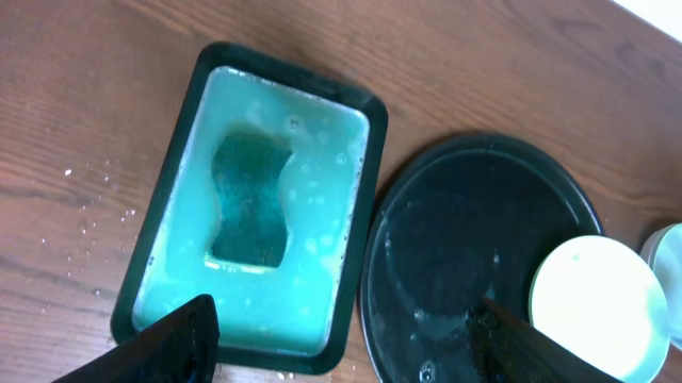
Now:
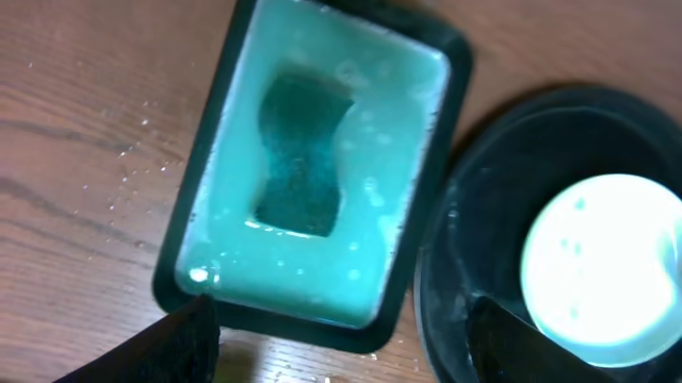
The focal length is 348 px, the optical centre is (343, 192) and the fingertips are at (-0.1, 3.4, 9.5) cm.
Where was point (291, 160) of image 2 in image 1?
[242, 202]
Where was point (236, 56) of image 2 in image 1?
[191, 119]
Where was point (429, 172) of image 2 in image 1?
[362, 208]
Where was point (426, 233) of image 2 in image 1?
[365, 261]
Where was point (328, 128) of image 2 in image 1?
[273, 173]
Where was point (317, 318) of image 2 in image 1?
[270, 348]
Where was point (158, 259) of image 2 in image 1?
[117, 302]
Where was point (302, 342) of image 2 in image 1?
[257, 367]
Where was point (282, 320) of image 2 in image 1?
[238, 351]
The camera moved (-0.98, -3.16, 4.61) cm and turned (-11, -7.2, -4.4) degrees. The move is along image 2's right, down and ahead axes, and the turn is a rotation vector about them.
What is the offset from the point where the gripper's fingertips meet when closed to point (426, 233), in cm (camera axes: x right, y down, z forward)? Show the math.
Match in image 1: (365, 261)
Lens distortion: small
Without the rotation = (365, 261) rotated by (11, 7.2, 4.4) degrees = (406, 197)
Disparity in y = 197 - 233 = -36 px
Pixels from centre = 197 - 192 = 5 px
Depth = (focal length * move down - pixels from centre * move ahead) / disparity = (348 * (-3.16) - 5 * 4.61) / (-36) = (-1099.68 - 23.05) / (-36) = -1122.73 / (-36) = 31.2 cm
Right of the camera = (x - centre x) * depth / focal length = (426 - 343) * 31.2 / 348 = 7.4 cm
Down from the camera = (y - centre y) * depth / focal length = (233 - 192) * 31.2 / 348 = 3.7 cm
Offset = (right, down, depth) - fingertips = (7.4, 3.7, 31.2) - (-0.1, 3.4, 9.5) = (7.5, 0.3, 21.7) cm
Is that point where the fingertips would close? no
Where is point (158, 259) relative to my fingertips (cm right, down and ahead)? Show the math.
Match in image 1: (117, 302)
Lens distortion: small
Without the rotation = (117, 302) rotated by (11, 7.2, 4.4) degrees = (177, 213)
Disparity in y = 213 - 259 = -46 px
Pixels from centre = 213 - 192 = 21 px
Depth = (focal length * move down - pixels from centre * move ahead) / disparity = (348 * (-3.16) - 21 * 4.61) / (-46) = (-1099.68 - 96.81) / (-46) = -1196.49 / (-46) = 26.0 cm
Right of the camera = (x - centre x) * depth / focal length = (158 - 343) * 26.0 / 348 = -13.8 cm
Down from the camera = (y - centre y) * depth / focal length = (259 - 192) * 26.0 / 348 = 5.0 cm
Offset = (right, down, depth) - fingertips = (-13.8, 5.0, 26.0) - (-0.1, 3.4, 9.5) = (-13.7, 1.6, 16.5) cm
Is that point where the fingertips would close? no
